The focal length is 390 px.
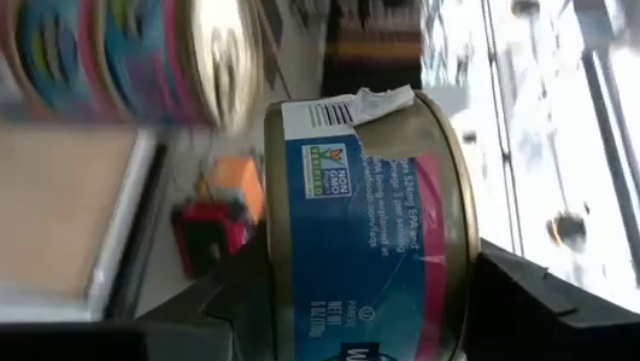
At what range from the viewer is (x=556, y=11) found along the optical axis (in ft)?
11.294

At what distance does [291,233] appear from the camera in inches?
3.25

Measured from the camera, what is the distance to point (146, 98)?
16.6 centimetres

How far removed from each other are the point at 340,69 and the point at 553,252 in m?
2.788

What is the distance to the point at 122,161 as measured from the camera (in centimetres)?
29.9

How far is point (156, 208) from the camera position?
1.061 ft

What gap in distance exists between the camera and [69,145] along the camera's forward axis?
25.0 cm

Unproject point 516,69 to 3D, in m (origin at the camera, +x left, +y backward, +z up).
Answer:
(-1.854, -3.563, 1.046)

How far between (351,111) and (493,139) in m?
3.939

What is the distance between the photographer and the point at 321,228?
8.3 cm

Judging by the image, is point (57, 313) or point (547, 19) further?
point (547, 19)

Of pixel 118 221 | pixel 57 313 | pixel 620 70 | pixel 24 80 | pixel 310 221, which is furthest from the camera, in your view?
pixel 620 70

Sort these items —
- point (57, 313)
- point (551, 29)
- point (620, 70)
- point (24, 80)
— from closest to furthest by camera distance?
point (24, 80) < point (57, 313) < point (620, 70) < point (551, 29)

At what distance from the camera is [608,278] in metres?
2.943

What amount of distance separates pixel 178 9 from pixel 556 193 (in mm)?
3743

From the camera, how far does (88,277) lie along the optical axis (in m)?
0.269

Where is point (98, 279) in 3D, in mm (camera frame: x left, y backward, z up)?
(151, -267, -67)

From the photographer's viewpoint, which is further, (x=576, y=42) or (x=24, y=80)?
(x=576, y=42)

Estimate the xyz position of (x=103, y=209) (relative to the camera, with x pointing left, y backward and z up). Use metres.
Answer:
(0.156, -0.282, -0.021)

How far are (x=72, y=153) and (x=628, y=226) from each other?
3.587 meters

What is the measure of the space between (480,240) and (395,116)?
3.5cm

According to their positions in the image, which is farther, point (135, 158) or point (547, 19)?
point (547, 19)

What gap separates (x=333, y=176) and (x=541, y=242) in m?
3.744
